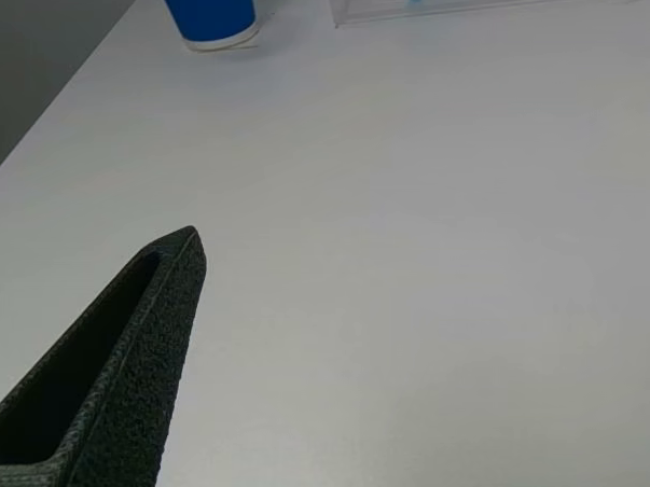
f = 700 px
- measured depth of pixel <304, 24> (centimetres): 55.5
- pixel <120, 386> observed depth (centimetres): 9.2
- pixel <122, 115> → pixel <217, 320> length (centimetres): 22.8
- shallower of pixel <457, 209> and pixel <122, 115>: pixel <457, 209>
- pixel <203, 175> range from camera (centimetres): 41.1
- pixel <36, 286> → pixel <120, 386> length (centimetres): 29.4
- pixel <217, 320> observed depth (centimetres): 31.5
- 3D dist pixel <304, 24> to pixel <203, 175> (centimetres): 20.3
